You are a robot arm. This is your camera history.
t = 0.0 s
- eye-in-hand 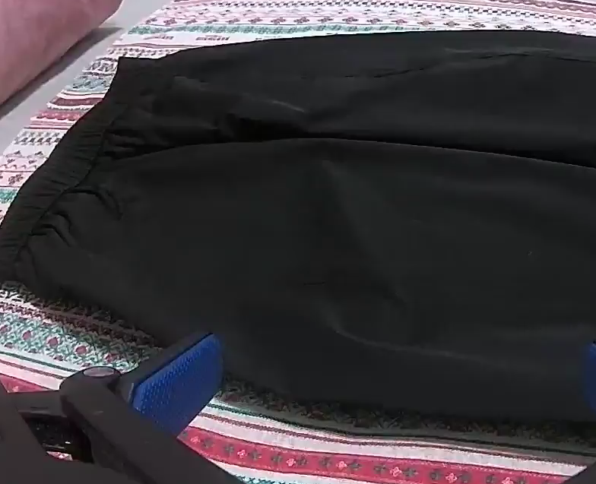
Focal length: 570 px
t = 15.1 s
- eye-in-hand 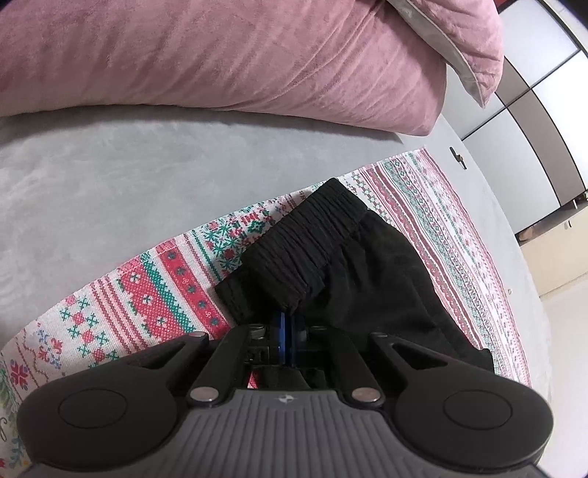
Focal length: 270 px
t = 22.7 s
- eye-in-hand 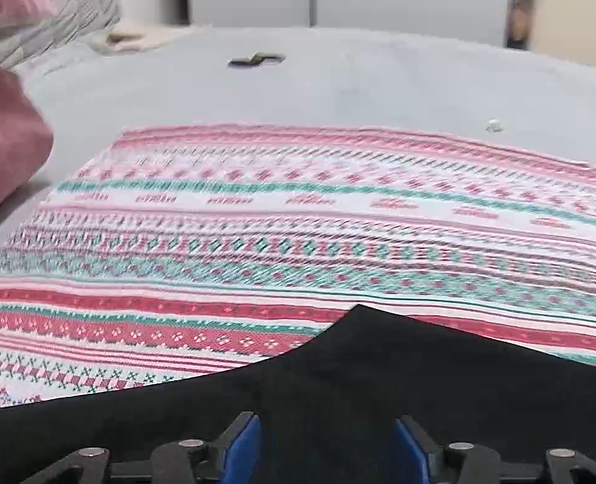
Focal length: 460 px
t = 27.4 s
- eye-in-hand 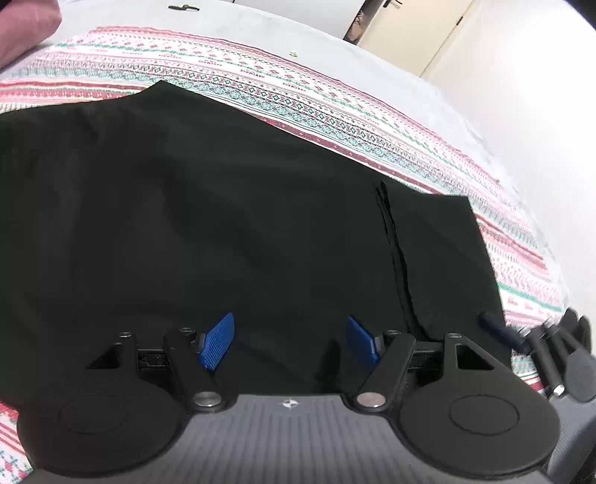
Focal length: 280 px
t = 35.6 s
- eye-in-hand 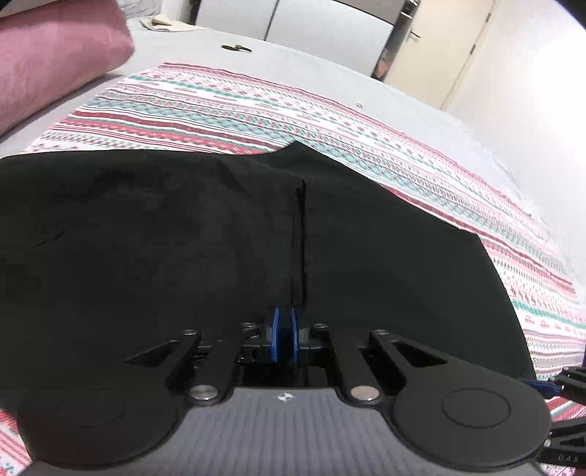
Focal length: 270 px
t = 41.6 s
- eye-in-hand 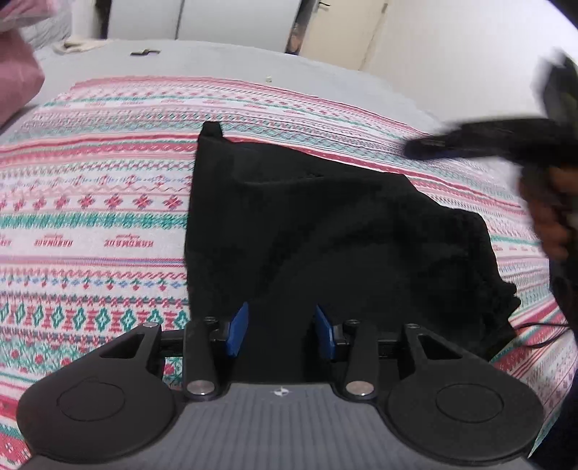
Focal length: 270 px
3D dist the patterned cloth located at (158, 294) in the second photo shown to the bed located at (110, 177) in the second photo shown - 8.7cm
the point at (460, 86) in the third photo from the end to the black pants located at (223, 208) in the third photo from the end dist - 227.3cm
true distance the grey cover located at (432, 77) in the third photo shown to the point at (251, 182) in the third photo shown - 48.3cm
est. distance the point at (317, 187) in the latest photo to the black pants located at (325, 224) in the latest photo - 4.4cm
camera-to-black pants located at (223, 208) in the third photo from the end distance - 18.4cm
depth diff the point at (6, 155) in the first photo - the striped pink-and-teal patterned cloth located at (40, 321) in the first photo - 15.2cm
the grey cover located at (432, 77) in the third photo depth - 73.4cm
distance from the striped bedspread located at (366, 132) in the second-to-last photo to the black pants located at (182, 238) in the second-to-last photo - 43.6cm
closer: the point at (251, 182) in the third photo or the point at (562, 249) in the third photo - the point at (562, 249) in the third photo
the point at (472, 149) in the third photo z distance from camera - 47.1cm
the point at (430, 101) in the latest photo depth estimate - 148.0cm
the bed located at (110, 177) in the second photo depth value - 14.8cm
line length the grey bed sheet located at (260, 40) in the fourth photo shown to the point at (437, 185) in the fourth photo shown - 51.3cm
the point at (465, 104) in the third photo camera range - 61.2cm
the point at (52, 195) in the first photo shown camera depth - 35.4cm
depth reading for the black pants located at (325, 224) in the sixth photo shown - 21.4cm
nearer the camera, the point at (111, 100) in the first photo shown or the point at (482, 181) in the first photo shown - the point at (482, 181) in the first photo shown
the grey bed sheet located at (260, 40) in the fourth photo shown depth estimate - 49.8cm
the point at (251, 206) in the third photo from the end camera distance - 19.4cm
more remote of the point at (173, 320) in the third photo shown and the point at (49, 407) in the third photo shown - the point at (173, 320) in the third photo shown
